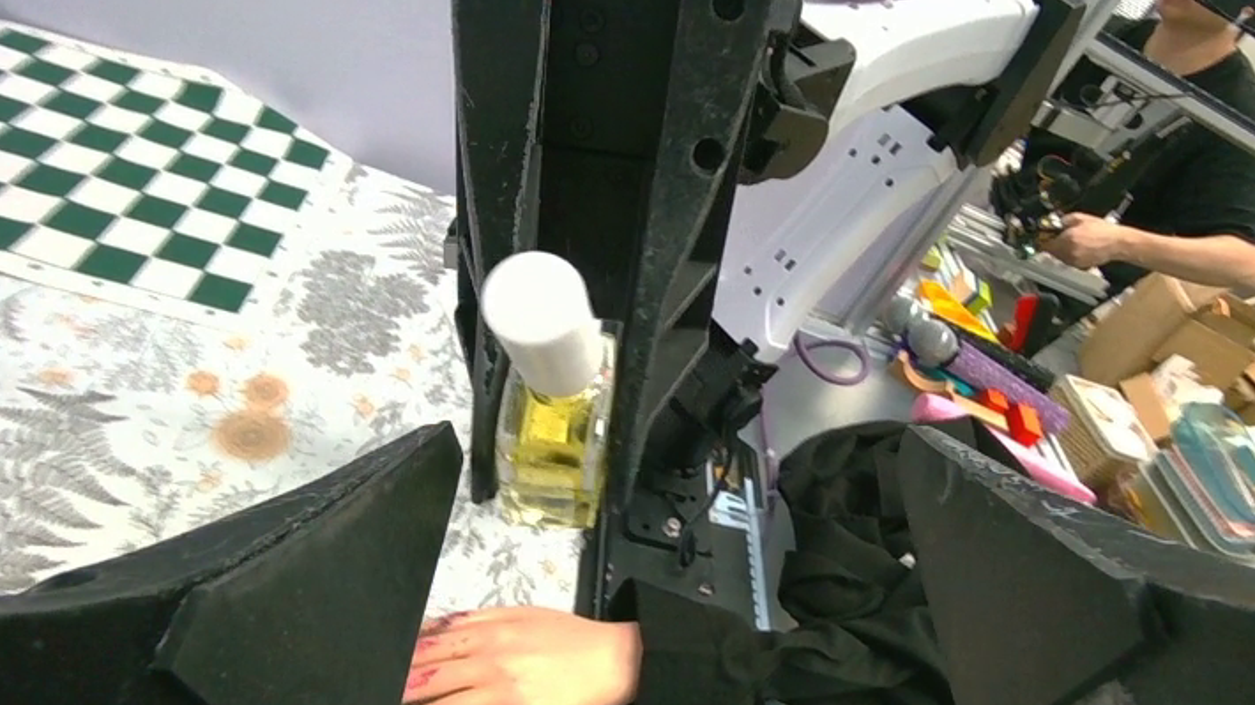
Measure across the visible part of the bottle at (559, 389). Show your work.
Real span: about 2.2 cm
Edges: (502, 395), (614, 384)
Span in the image = sqrt((614 - 502)^2 + (395 - 384)^2) = 113 px
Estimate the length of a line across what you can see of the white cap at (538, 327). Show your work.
Real span: about 1.5 cm
Edges: (504, 349), (588, 297)
Span in the image = sqrt((588 - 504)^2 + (349 - 297)^2) = 99 px
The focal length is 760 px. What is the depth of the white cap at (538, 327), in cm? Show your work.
Distance from the camera = focal length * real span / span in the image = 760 * 1.5 / 99 = 11.5 cm
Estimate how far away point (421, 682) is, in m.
0.409
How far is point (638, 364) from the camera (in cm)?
16.1
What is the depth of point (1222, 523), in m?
2.129
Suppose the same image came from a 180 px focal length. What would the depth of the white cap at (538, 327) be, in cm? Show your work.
Distance from the camera = focal length * real span / span in the image = 180 * 1.5 / 99 = 2.7 cm
